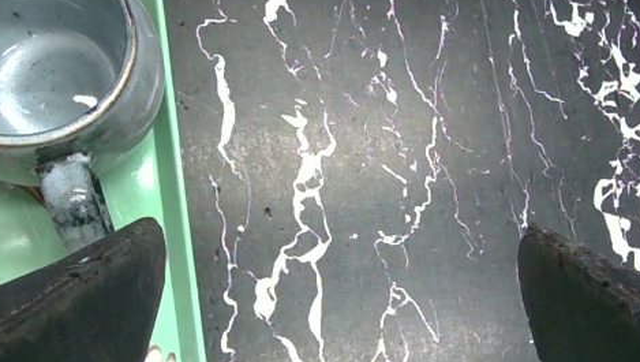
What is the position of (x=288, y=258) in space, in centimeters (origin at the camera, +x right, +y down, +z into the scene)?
(-1.6, 4.1, 31.2)

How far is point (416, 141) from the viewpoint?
0.33 metres

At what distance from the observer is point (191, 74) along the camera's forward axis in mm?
310

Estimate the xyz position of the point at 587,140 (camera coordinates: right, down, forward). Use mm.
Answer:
(166, -25, 357)

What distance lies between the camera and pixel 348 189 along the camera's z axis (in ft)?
1.06

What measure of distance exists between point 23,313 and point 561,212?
321 mm

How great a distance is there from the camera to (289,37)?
0.32m

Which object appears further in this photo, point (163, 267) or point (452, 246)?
point (452, 246)

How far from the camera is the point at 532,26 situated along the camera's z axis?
0.36m

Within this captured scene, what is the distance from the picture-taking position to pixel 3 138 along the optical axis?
0.670 feet

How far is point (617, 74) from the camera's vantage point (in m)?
0.37

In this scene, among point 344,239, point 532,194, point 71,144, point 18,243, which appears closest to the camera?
point 71,144

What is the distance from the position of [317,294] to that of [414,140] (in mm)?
101

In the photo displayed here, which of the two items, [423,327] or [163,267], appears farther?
[423,327]

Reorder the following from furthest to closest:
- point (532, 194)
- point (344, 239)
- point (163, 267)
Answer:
point (532, 194)
point (344, 239)
point (163, 267)

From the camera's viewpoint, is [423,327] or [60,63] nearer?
[60,63]

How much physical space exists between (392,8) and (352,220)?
0.409 feet

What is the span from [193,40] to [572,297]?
0.821 feet

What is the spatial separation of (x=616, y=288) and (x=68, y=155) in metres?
0.19

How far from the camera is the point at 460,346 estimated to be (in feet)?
1.07

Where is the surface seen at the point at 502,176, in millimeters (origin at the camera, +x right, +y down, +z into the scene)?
(108, -2, 343)

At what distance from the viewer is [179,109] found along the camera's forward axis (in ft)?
1.01

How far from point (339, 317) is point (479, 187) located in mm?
110
